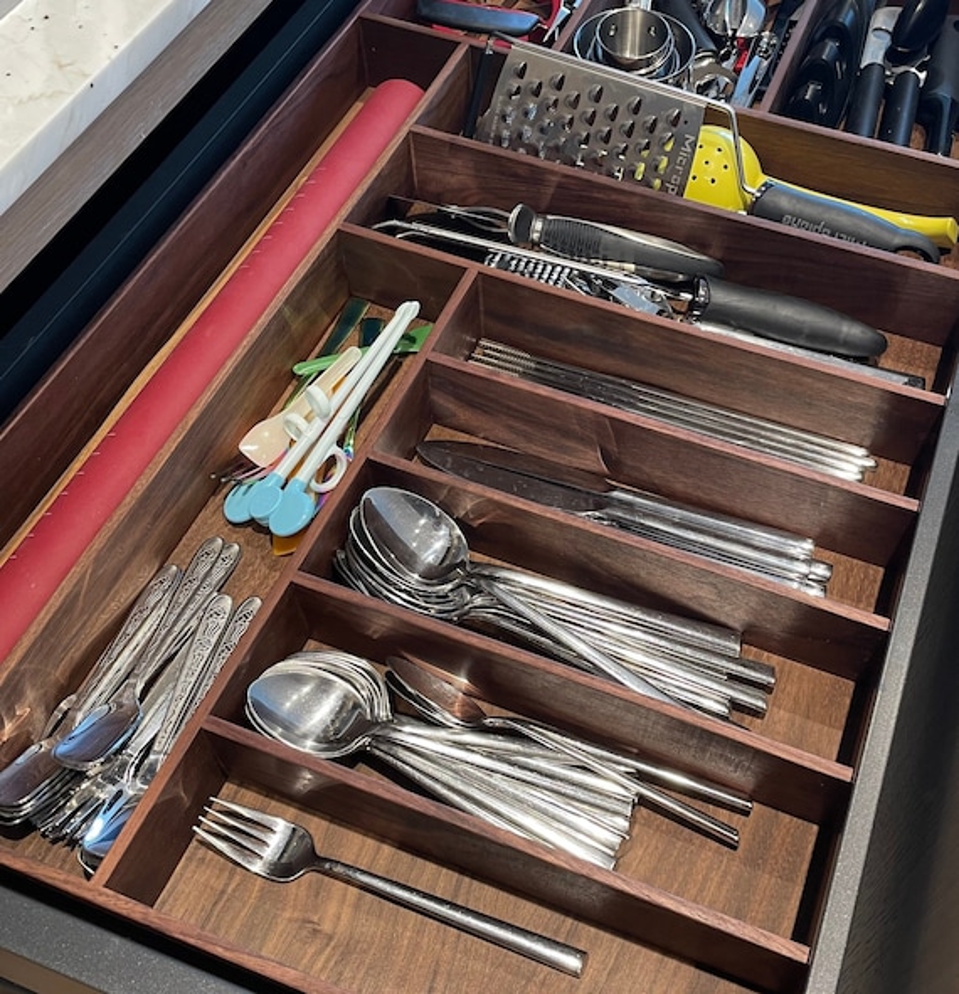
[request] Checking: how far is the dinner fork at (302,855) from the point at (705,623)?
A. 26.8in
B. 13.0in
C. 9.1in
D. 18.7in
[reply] C
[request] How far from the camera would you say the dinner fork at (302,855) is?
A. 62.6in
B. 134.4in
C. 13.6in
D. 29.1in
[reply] D
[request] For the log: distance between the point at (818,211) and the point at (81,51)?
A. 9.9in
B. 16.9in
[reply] B
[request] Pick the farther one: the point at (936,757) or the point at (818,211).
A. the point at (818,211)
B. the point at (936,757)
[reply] A
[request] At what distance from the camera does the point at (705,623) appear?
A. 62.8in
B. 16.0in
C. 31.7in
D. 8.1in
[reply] C
